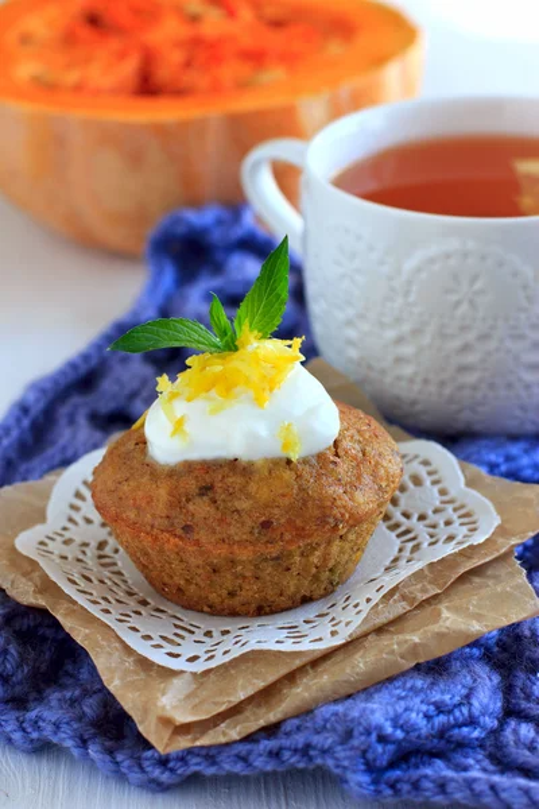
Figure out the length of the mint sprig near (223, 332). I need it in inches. about 1.8 inches
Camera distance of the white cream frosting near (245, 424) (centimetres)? about 37.9 centimetres
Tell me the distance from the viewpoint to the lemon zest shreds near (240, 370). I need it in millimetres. about 381 millimetres
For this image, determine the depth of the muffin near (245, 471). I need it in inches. about 15.1 inches
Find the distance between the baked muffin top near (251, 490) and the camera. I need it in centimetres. about 38.1 centimetres
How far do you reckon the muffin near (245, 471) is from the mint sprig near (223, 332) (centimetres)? about 3.6 centimetres
